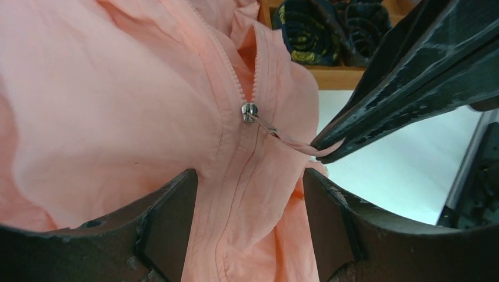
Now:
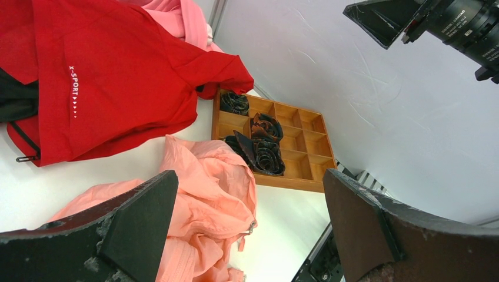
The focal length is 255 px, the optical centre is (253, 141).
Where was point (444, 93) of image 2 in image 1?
out of view
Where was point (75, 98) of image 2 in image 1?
out of view
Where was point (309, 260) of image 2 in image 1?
[449, 208]
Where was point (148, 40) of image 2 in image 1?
out of view
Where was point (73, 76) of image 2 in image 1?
out of view
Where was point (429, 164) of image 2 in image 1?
out of view
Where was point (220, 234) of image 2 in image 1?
hidden
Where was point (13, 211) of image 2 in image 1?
out of view
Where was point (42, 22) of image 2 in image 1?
out of view
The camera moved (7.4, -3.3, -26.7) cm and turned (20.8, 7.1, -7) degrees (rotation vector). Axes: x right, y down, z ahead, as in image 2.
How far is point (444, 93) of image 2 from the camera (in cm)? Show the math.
Same point in image 1: out of view, so can't triangulate
Depth by eye ≈ 59.3 cm
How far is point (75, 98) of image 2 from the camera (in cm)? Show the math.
Same point in image 1: out of view, so can't triangulate
Depth by eye ≈ 45.5 cm
